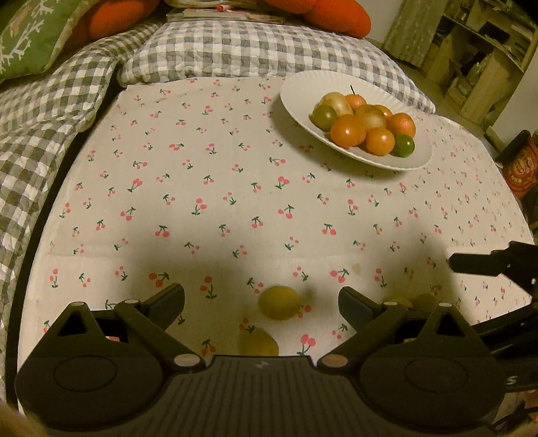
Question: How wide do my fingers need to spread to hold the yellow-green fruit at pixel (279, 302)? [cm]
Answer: ~3.1 cm

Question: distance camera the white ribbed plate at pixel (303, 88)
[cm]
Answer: ~29.3 cm

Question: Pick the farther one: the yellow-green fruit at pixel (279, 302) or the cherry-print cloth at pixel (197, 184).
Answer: The cherry-print cloth

